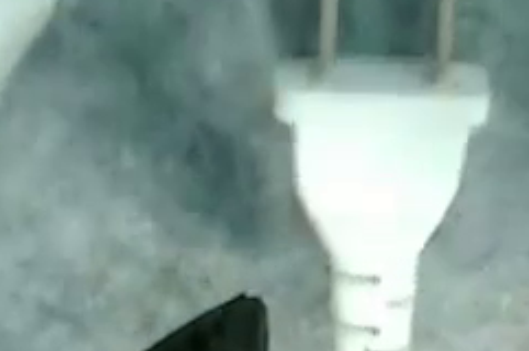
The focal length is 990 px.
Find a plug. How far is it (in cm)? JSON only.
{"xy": [383, 126], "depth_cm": 10.5}
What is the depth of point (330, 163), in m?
0.11
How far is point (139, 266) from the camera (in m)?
0.13
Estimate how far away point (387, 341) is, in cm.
12.1
